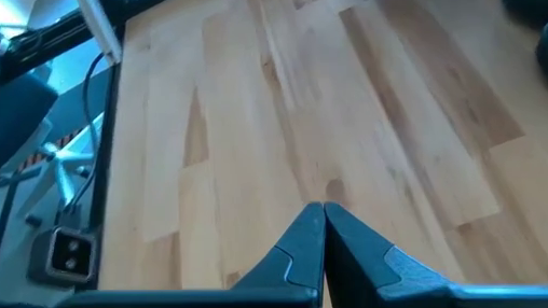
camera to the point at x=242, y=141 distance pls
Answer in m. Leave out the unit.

0.367

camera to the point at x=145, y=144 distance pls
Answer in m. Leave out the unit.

0.422

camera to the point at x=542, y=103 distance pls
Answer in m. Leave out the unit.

0.265

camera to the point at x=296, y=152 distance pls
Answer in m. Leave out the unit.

0.334

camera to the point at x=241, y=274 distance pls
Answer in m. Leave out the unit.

0.294

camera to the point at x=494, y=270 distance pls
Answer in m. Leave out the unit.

0.224

